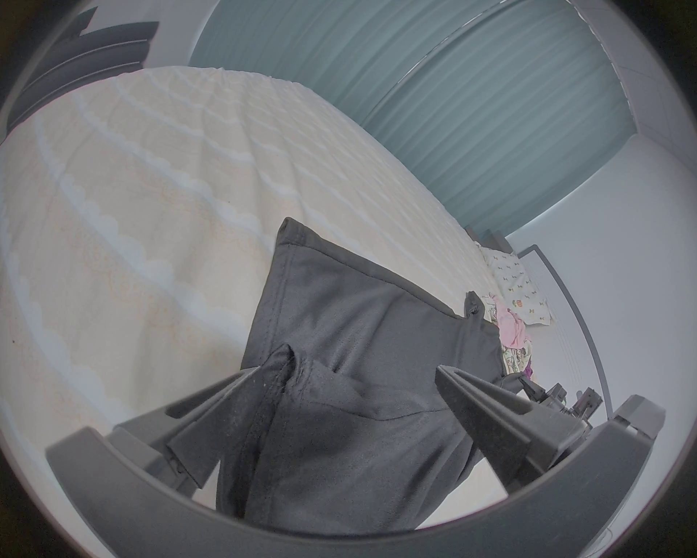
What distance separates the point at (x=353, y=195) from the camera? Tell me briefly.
Maybe 298 millimetres.
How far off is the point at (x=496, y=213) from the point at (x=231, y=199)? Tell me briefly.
The distance is about 2023 millimetres.
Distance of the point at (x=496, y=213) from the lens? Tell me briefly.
Roughly 1412 millimetres.
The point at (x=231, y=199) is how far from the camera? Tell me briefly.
Depth: 143 millimetres.
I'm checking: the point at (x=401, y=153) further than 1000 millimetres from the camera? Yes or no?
Yes
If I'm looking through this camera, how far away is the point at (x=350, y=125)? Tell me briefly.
Depth: 694 millimetres.
